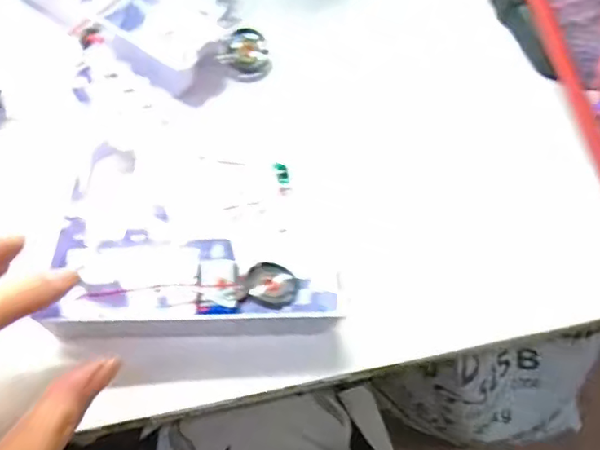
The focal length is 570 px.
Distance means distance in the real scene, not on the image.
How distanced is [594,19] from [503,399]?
1.753ft

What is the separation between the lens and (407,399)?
0.769 m

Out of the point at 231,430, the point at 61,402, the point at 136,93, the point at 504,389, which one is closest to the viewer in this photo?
the point at 61,402

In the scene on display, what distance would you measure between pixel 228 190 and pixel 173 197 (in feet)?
0.092

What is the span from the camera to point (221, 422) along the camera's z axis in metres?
0.451

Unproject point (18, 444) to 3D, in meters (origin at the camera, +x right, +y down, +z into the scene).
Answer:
(-0.099, 0.077, 0.198)

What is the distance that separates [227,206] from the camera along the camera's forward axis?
286mm

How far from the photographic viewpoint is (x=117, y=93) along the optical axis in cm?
31.0

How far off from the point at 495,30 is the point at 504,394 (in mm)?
512

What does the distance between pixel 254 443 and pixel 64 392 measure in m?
0.254

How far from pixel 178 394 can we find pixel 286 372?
0.052 metres

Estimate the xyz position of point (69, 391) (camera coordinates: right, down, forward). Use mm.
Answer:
(-85, 61, 207)

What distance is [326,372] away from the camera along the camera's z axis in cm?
27.4

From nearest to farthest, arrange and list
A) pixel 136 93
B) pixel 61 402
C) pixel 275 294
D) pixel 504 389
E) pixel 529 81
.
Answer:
pixel 61 402, pixel 275 294, pixel 136 93, pixel 529 81, pixel 504 389

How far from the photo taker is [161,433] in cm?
44.7

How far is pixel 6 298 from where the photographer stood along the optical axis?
7.52 inches

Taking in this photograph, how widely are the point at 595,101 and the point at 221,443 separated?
1.136ft

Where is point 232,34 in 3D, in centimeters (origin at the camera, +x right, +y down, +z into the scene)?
(-3.9, -11.0, 32.9)

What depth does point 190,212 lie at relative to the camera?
0.283 meters

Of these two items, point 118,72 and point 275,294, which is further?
point 118,72

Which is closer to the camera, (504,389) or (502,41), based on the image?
(502,41)

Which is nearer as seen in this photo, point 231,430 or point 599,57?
point 599,57

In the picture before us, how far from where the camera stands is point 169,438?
0.447 metres
